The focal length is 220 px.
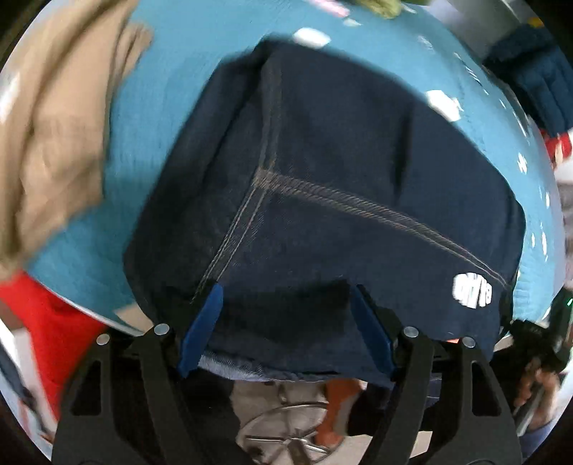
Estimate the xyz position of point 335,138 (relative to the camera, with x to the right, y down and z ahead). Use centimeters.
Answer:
(3.0, -5.6, 12.3)

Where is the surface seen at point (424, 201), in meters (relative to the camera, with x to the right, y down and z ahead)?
(0.096, -0.020, 0.130)

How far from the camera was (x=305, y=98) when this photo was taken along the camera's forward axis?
123mm

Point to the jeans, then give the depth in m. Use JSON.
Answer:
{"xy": [333, 200], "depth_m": 0.119}

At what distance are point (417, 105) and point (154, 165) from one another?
210 millimetres

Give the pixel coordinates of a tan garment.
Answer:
(54,118)

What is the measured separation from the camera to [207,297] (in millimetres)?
88

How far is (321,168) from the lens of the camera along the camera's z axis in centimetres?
12.1

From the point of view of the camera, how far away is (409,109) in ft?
0.442

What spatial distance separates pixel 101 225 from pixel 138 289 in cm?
5.6

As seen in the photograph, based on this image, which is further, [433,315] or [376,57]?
[376,57]

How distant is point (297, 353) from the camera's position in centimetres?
11.7

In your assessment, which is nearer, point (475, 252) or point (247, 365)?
point (247, 365)

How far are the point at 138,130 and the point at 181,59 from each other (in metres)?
0.093

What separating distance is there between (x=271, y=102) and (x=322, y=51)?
0.075 metres

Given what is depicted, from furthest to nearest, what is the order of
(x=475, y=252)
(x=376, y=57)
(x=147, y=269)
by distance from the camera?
(x=376, y=57) > (x=475, y=252) > (x=147, y=269)

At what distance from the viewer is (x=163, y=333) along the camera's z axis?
2.50 inches

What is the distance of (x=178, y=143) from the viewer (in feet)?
0.413

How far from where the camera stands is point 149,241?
0.380 feet

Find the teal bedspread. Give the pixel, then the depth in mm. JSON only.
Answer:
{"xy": [172, 71], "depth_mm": 146}
